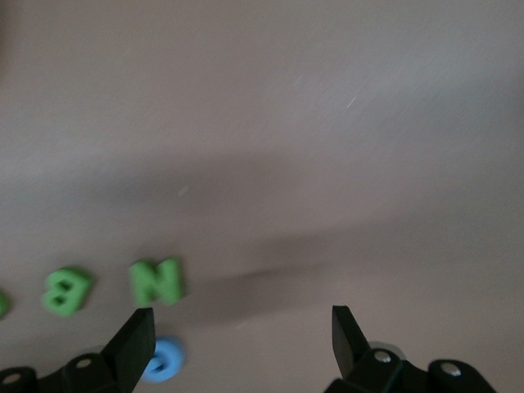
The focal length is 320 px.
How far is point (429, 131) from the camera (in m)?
0.204
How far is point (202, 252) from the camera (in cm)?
21.9
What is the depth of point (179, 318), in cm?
22.8
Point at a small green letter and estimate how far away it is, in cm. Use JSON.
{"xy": [153, 282], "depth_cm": 21.5}
